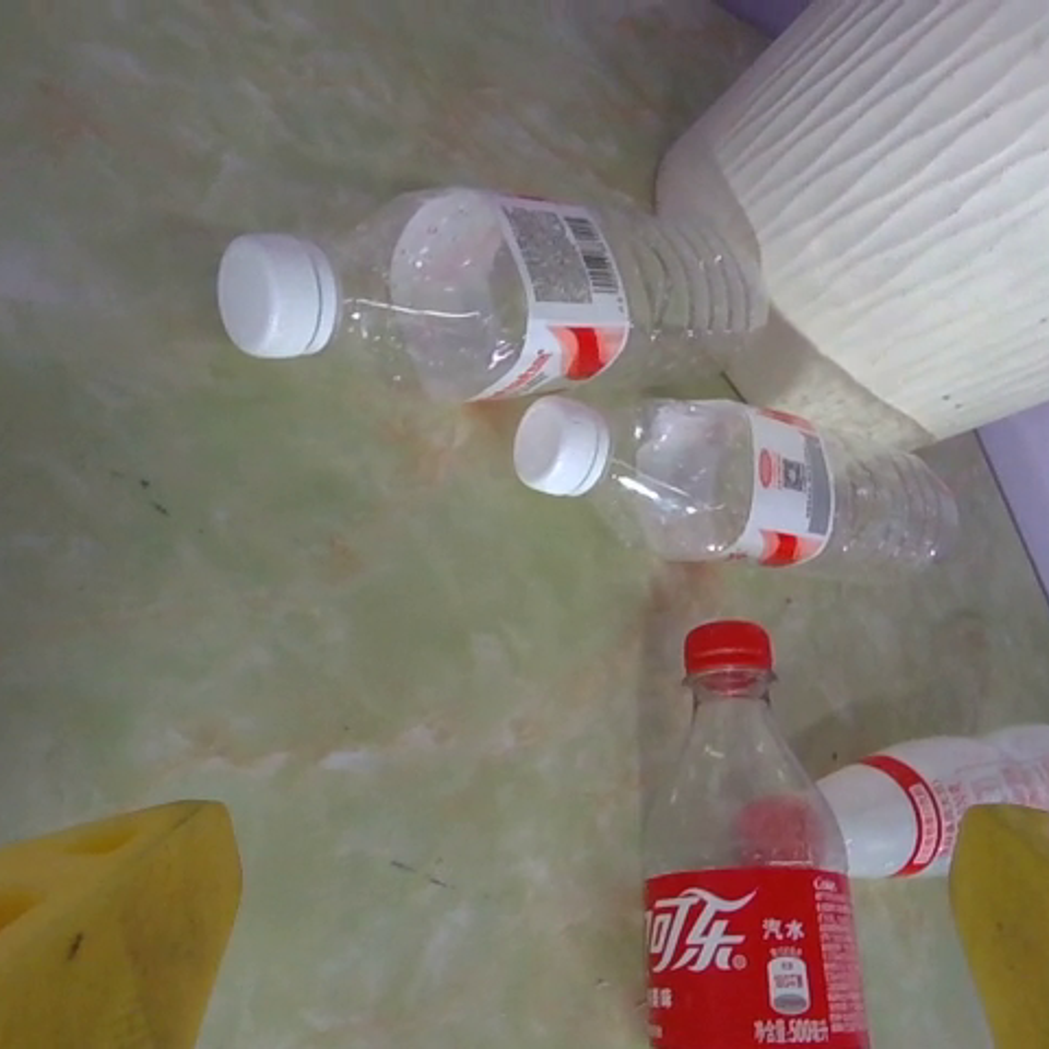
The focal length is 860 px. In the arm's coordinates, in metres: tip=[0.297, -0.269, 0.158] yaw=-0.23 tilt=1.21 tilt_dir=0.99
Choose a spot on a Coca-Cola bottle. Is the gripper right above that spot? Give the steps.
Coca-Cola bottle: pixel (748, 877)
Going straight down, the gripper lands at: (162, 913)
Error right in the picture ≈ 0.136 m
Error up in the picture ≈ 0.019 m
Picture right, in the arm's axes = (cos(yaw), sin(yaw)) = (cos(-0.23), sin(-0.23)) = (0.974, -0.228)
Picture up, in the arm's axes = (-sin(yaw), cos(yaw)) = (0.228, 0.974)
Move = error right · picture right + error up · picture up = 0.136 · (0.974, -0.228) + 0.019 · (0.228, 0.974) = (0.137, -0.013) m
New position = tip + move = (0.297, -0.269) + (0.137, -0.013) = (0.434, -0.282) m
Length of the move = √(0.137² + (-0.013)²) = 0.138 m
Lined up (within 0.02 m)? 0.138 ≥ 0.02, so no
